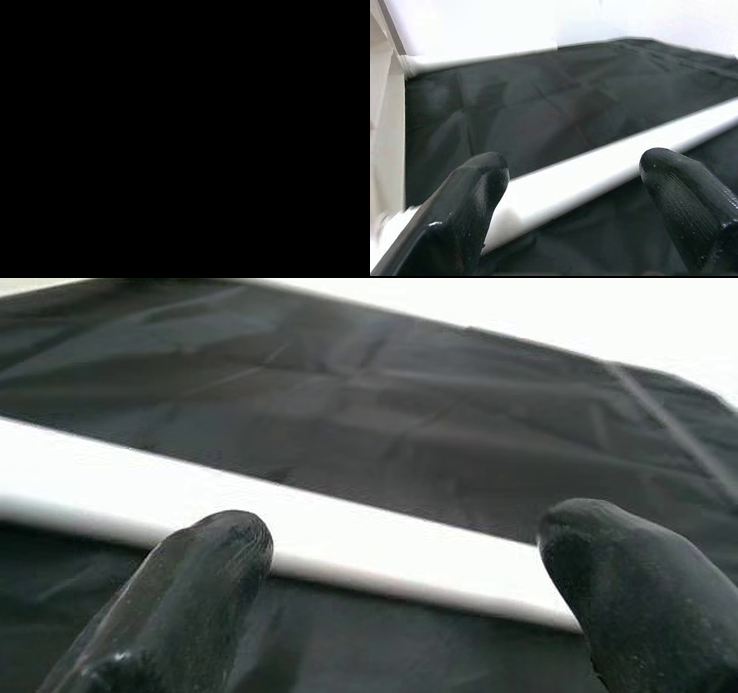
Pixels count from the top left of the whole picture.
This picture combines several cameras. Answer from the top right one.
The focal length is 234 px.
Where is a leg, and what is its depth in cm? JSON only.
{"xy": [600, 172], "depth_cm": 17.7}
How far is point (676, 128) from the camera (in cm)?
23.1
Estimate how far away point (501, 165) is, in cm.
9.0
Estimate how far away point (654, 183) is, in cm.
9.1
